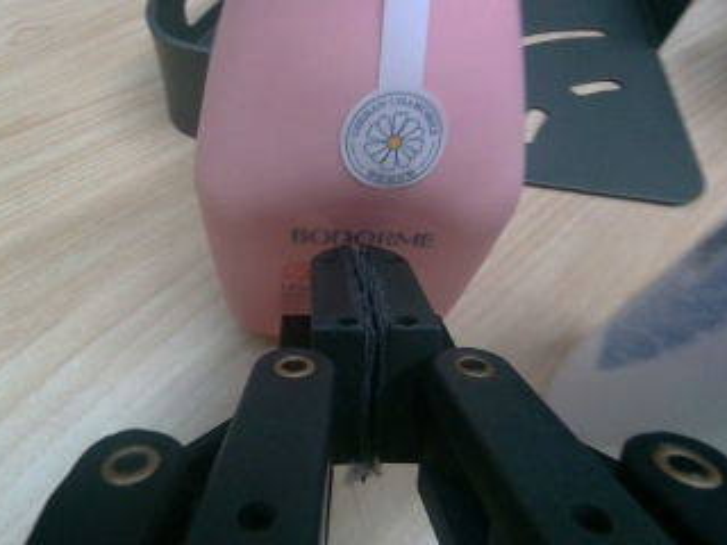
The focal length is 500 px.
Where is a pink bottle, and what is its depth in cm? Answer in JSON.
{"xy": [360, 130], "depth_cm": 9.6}
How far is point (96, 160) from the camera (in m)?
0.19
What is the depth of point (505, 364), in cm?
7.4
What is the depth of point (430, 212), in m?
0.11
